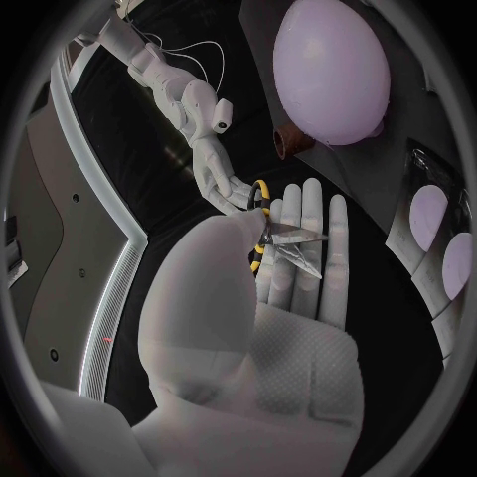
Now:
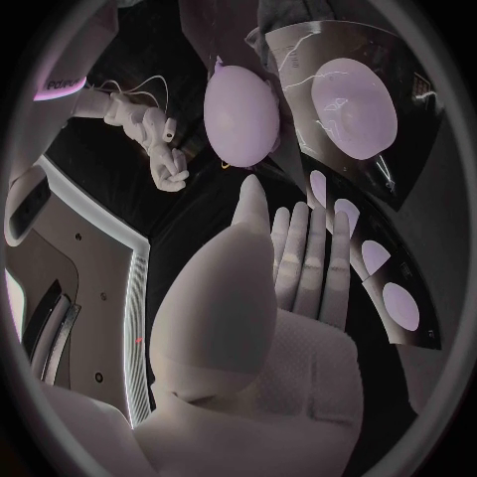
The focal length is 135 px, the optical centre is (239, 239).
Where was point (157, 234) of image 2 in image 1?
[158, 233]
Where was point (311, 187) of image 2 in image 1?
[409, 214]
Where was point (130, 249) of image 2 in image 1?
[126, 238]
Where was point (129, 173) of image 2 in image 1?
[146, 156]
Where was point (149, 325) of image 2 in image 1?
[123, 328]
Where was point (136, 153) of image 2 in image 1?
[158, 138]
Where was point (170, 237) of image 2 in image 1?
[171, 241]
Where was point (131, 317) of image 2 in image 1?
[105, 310]
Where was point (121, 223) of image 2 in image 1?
[125, 206]
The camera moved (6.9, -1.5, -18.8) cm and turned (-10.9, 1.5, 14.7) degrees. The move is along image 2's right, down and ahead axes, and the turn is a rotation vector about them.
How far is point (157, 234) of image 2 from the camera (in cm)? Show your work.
Same point in image 1: (158, 233)
Lens distortion: too large to triangulate
Depth by eye ≈ 165.2 cm
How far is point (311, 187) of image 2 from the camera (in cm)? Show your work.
Same point in image 1: (409, 214)
Lens distortion: too large to triangulate
Depth by eye ≈ 28.5 cm
